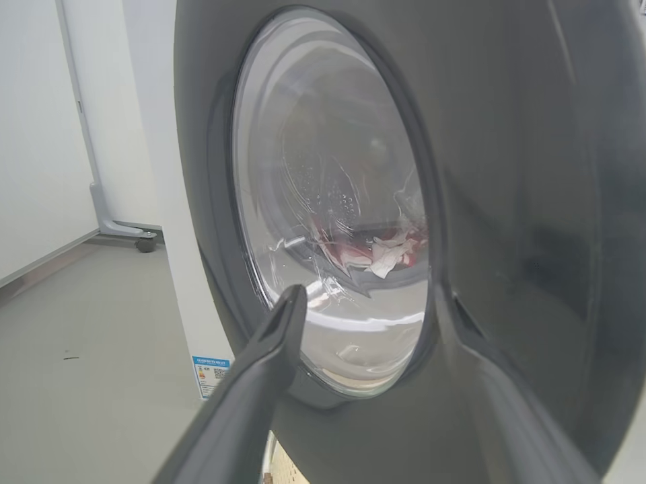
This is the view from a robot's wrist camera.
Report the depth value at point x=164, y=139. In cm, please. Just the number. 40.0
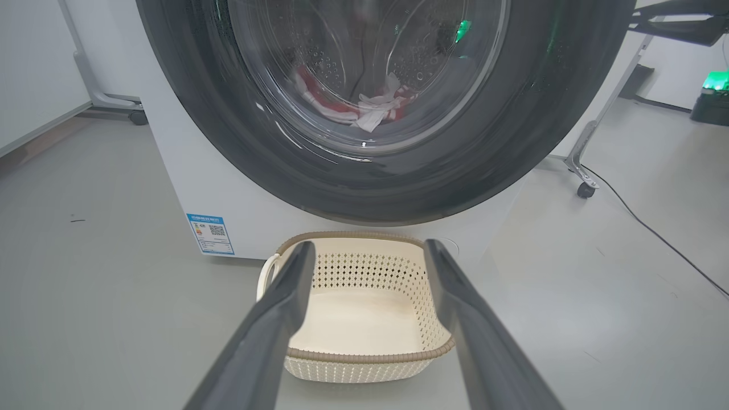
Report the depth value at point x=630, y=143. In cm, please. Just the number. 135.7
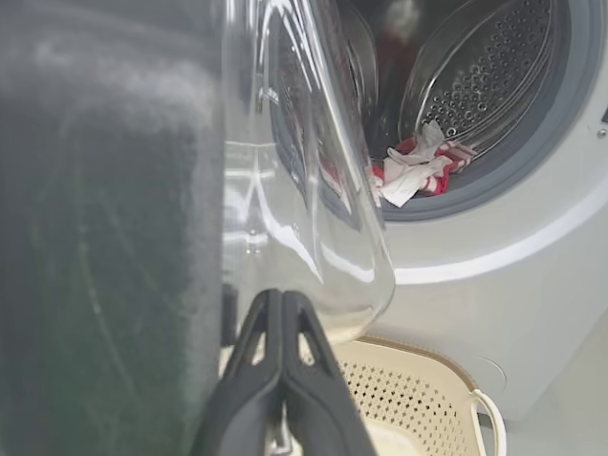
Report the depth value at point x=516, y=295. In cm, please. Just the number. 51.8
